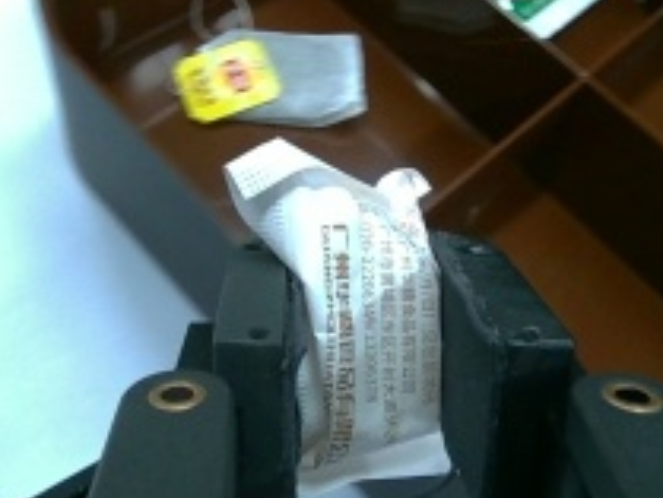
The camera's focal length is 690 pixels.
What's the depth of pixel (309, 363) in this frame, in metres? Roughly 0.093m
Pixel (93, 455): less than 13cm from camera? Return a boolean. False
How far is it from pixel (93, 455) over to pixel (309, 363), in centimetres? Roughly 11.7cm
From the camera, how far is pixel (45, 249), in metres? Roughly 0.207m
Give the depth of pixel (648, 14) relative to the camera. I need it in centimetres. Roughly 30.7cm
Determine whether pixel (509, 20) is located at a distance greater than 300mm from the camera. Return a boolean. False
